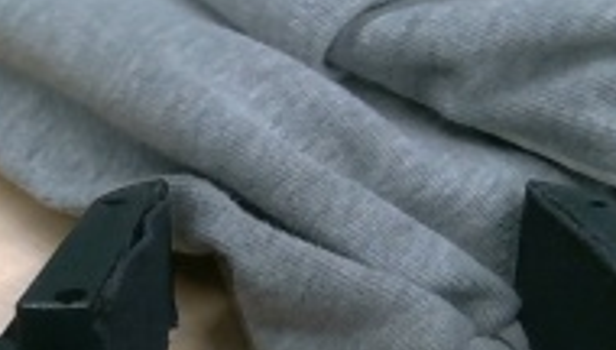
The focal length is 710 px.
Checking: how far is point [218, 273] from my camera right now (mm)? Approximately 111 mm.
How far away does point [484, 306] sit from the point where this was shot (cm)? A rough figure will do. It's 10 cm away.
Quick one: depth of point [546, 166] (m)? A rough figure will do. Approximately 0.12 m.
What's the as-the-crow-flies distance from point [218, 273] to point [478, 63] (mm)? It's about 54 mm.
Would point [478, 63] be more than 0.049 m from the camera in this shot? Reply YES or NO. YES
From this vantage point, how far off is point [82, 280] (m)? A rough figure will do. About 0.07 m from the camera.
